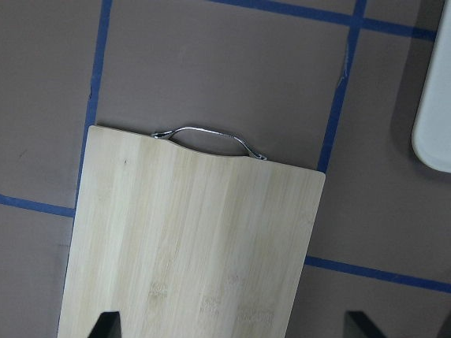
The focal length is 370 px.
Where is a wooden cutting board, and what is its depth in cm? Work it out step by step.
Position in the image: (191, 259)
Edge pixels: (71, 244), (296, 290)
Size in the image = sqrt((296 - 71)**2 + (290 - 244)**2) = 230 px
Real size ~ 24.0 cm
Distance from the camera = focal length * real size / size in the image = 370 * 24.0 / 230 = 38.6 cm
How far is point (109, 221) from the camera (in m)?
0.380
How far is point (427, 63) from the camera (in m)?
0.347
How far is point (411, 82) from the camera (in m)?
0.351
